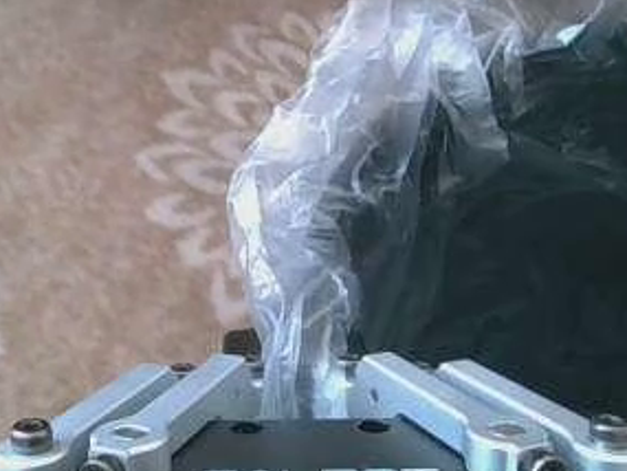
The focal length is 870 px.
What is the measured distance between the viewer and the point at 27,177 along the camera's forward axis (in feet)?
2.19

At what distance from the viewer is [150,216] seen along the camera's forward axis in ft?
2.23

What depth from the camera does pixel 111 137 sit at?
0.71 meters

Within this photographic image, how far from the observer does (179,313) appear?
0.64 metres

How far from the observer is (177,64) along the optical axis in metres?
0.78

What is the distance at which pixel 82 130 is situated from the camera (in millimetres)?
708

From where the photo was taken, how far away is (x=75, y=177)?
0.68 m
